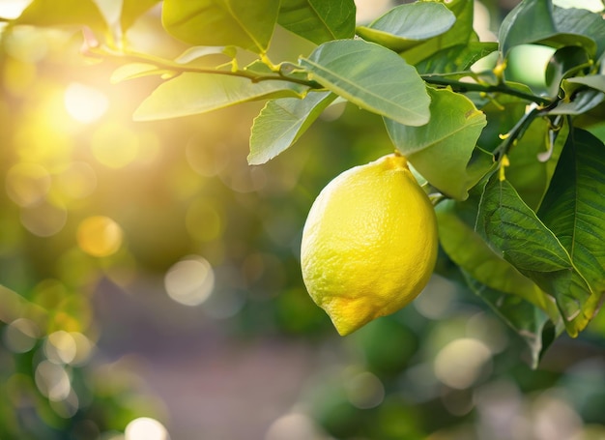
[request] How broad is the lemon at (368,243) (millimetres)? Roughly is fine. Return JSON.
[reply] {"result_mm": 68}
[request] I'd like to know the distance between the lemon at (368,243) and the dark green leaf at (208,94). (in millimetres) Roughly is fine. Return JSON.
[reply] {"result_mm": 112}
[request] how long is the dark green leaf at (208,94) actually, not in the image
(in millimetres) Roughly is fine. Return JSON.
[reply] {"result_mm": 76}
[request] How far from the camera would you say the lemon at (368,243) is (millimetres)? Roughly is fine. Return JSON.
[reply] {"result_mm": 555}
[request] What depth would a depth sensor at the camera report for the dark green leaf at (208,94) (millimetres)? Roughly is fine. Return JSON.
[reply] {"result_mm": 508}
